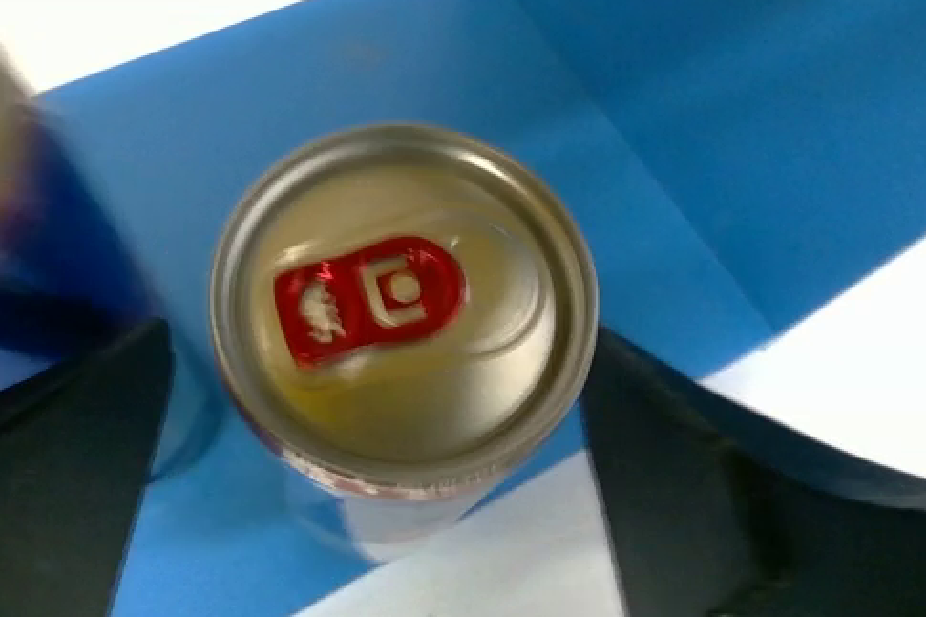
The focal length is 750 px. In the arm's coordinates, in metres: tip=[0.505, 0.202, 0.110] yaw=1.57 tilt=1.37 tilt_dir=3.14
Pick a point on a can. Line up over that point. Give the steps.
Can: pixel (405, 302)
Spot straight below the gripper: (370, 343)
Gap right in the picture ≈ 0.006 m
Gap up in the picture ≈ -0.014 m (as if seen from straight overhead; perspective puts the point's pixel above the landing spot)
Picture right, in the arm's axes = (cos(yaw), sin(yaw)) = (cos(1.57), sin(1.57)) = (0.001, 1.000)
Picture up, in the arm's axes = (-sin(yaw), cos(yaw)) = (-1.000, 0.001)
Move = gap right * picture right + gap up * picture up = 0.006 * (0.001, 1.000) + (-0.014) * (-1.000, 0.001) = (0.014, 0.006) m
New position = tip + move = (0.505, 0.202) + (0.014, 0.006) = (0.519, 0.208) m
Length of the move = sqrt(0.014^2 + 0.006^2) = 0.015 m
Already lined up (within 0.02 m)? 0.015 < 0.02, so yes
